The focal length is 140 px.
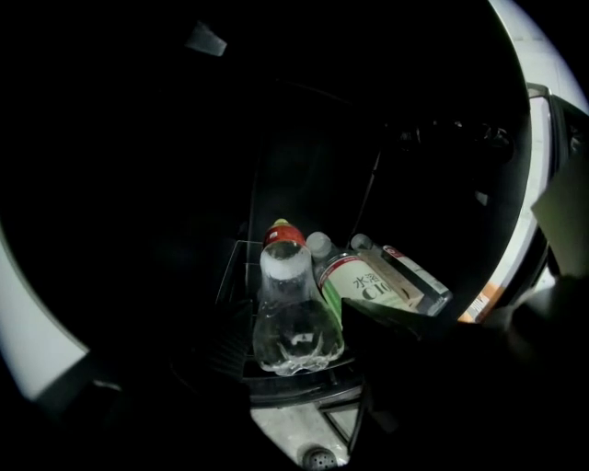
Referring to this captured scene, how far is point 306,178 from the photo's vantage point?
0.287m

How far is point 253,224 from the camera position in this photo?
30.8 centimetres

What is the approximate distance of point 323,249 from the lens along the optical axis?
22.2 centimetres

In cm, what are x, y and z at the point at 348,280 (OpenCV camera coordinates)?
(5.1, 4.7, 13.1)

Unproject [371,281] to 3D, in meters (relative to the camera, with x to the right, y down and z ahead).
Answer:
(0.074, 0.047, 0.125)

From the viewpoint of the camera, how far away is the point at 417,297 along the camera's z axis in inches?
4.83

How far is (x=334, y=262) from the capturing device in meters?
0.156

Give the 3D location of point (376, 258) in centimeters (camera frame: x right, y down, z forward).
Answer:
(11.8, 3.6, 18.9)

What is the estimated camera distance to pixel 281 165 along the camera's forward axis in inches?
10.50

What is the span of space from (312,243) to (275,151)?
0.196m

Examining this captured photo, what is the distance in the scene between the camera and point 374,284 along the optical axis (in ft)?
0.398

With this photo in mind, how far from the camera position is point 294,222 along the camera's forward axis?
1.062 ft

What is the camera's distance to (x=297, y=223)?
32.6 cm
